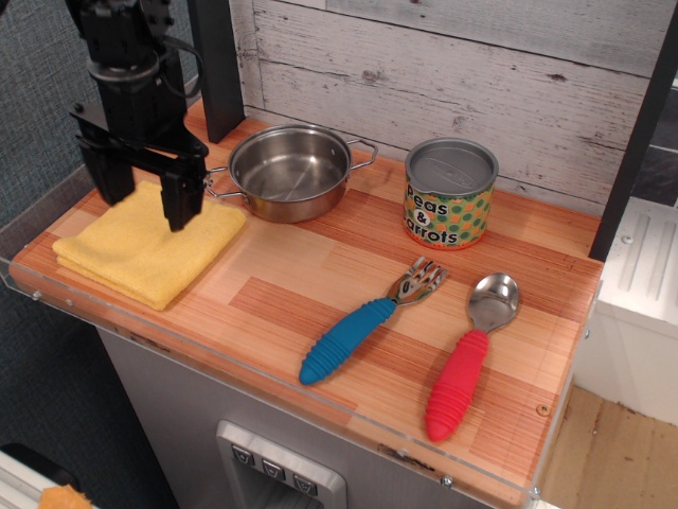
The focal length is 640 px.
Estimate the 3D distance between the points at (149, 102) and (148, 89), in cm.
0.8
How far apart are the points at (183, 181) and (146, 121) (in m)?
0.042
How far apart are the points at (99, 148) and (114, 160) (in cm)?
1.9
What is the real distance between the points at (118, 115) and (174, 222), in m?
0.077
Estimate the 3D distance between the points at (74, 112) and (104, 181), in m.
0.048
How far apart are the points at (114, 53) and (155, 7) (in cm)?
3.4
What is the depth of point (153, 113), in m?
0.393
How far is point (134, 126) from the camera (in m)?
0.388
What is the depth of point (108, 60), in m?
0.363
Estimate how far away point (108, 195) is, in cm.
44.3
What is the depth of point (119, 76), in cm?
36.1
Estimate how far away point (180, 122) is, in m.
0.412
